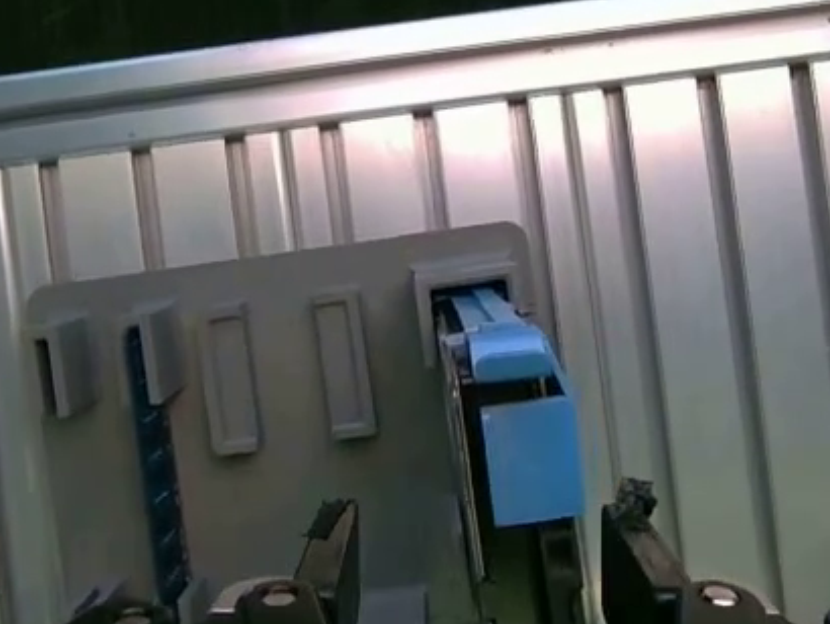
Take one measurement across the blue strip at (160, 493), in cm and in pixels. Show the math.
Real size ≈ 10.7 cm
Edge pixels: (139, 328), (175, 603)
Size in pixels = √((175 - 139)² + (603 - 328)²) = 277 px
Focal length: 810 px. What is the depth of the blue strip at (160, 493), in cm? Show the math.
Depth = focal length · real size / size in pixels = 810 · 10.7 / 277 = 31.3 cm
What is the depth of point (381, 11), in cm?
111.8
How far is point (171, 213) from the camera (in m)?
0.333
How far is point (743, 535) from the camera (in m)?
0.333
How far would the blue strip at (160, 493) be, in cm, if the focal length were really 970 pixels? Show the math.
Depth = focal length · real size / size in pixels = 970 · 10.7 / 277 = 37.5 cm
